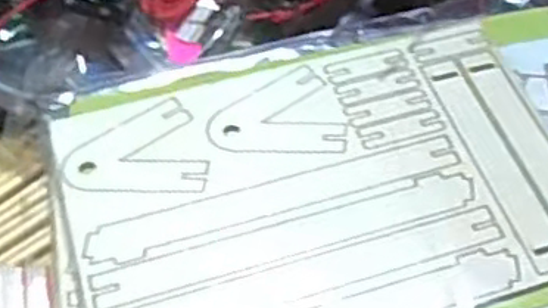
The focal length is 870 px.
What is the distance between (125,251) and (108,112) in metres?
0.066

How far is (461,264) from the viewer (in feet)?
0.959

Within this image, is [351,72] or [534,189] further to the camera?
[351,72]

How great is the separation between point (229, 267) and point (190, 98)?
3.21 inches

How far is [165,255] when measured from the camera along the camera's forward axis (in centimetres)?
30.5

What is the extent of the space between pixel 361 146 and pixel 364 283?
6.0cm

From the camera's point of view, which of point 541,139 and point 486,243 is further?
point 541,139

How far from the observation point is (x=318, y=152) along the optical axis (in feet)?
1.082

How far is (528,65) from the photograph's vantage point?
1.164 feet

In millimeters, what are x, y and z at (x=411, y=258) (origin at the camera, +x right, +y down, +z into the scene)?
(47, 36, 296)

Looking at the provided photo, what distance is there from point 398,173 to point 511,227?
47mm

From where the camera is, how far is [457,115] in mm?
337

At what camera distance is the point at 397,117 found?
0.338 meters

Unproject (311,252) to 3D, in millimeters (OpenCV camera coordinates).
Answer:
(13, 34, 302)

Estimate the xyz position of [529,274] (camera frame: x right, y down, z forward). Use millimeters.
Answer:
(87, 41, 288)

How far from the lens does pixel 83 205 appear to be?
12.60 inches

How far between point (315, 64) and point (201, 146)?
61mm

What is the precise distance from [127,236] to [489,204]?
5.06 inches

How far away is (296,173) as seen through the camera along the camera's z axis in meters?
0.324

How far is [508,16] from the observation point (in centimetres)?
37.5
